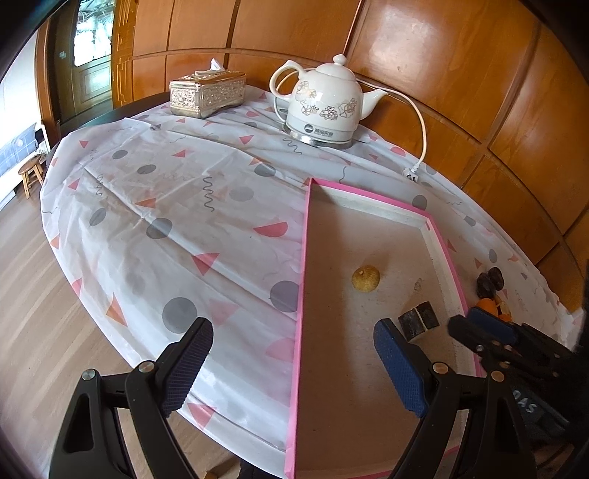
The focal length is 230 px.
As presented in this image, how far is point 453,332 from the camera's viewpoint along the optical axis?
138mm

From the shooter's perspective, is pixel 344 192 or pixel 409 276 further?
pixel 344 192

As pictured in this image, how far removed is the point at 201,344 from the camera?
3.68 inches

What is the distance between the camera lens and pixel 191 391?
14.3 cm

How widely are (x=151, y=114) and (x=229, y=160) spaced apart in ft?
1.216

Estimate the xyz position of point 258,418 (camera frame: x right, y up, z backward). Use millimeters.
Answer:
(-25, -119, -135)

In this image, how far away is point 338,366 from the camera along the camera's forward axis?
163 mm

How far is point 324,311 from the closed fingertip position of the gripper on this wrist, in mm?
68

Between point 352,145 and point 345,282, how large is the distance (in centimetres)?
36.6

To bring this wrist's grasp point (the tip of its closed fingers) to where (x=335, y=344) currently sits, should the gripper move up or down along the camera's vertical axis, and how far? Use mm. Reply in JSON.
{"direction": "down", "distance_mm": 37}

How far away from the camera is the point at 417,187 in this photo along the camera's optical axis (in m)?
0.340

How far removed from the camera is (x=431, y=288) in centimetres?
23.6

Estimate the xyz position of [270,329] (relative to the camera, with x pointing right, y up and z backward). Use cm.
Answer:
(-1.7, -5.8, -17.3)

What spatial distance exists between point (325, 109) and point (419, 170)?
26.3cm

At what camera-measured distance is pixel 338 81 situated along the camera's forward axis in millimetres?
317

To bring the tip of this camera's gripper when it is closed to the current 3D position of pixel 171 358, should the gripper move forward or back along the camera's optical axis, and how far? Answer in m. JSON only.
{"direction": "back", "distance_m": 0.058}

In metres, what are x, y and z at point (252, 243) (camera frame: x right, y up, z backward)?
(-0.040, 0.013, -0.224)

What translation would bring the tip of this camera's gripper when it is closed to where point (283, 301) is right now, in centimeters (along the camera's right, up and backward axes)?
(-0.7, -0.4, -6.0)

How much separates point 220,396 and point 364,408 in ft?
0.370

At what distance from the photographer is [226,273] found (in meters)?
0.195

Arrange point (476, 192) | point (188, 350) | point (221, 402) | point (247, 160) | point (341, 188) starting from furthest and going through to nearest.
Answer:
point (476, 192), point (247, 160), point (341, 188), point (221, 402), point (188, 350)

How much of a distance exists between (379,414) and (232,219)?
23.9cm

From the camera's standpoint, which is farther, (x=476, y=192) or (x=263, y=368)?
(x=476, y=192)

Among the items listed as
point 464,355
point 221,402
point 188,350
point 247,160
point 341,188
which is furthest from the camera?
point 247,160

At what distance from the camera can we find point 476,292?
265 millimetres

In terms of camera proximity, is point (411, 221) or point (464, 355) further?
point (411, 221)

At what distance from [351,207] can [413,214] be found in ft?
0.318
